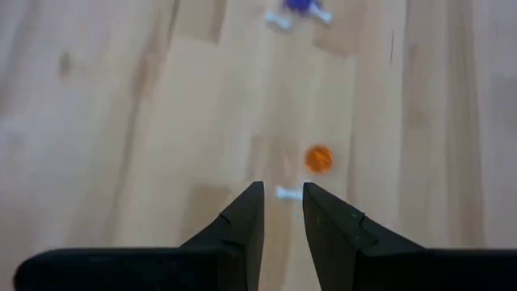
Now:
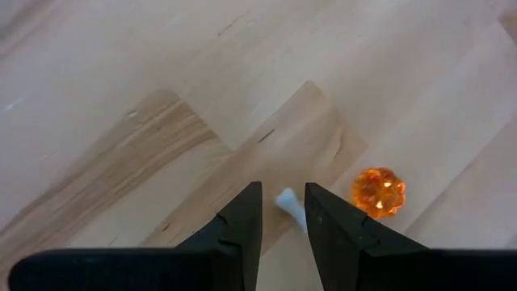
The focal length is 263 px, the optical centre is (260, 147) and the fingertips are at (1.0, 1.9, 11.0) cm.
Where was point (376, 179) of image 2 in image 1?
[313, 153]
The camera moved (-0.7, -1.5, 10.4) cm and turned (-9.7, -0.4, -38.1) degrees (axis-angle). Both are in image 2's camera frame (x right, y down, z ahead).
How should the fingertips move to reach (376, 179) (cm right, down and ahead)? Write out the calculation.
In image 1: (313, 153)
Lens distortion: small
Corrected for the turn = (313, 153) rotated by (9.7, 0.4, 38.1) degrees = (314, 144)
Disparity in x = 314 − 376 = -62 px
Pixels from centre = 314 − 260 = 54 px
Depth = (focal length × move right − pixels from centre × move ahead) ÷ disparity = (263 × (-0.7) − 54 × 10.4) ÷ (-62) = (-184.1 − 561.6) ÷ (-62) = -745.7 ÷ (-62) = 12.0 cm
Right of the camera = (x − centre x) × depth ÷ focal length = (376 − 260) × 12.0 ÷ 263 = 5.3 cm
Down from the camera = (y − centre y) × depth ÷ focal length = (179 − 147) × 12.0 ÷ 263 = 1.5 cm
Offset = (right, down, depth) − fingertips = (5.3, 1.5, 12.0) − (1.0, 1.9, 11.0) = (4.3, -0.4, 1.0) cm
Is that point where the fingertips would close? maybe
